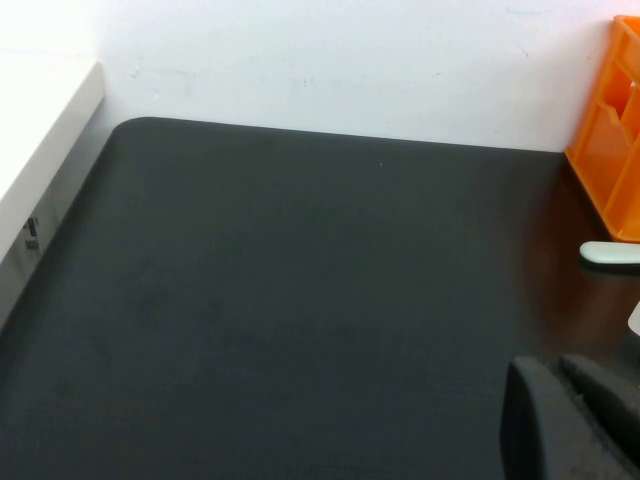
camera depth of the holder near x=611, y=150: 47.5 cm
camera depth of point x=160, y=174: 48.8 cm
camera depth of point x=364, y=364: 35.5 cm
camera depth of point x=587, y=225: 47.9 cm
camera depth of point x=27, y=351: 34.4 cm
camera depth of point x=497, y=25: 49.3 cm
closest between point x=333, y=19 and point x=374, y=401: point x=374, y=401
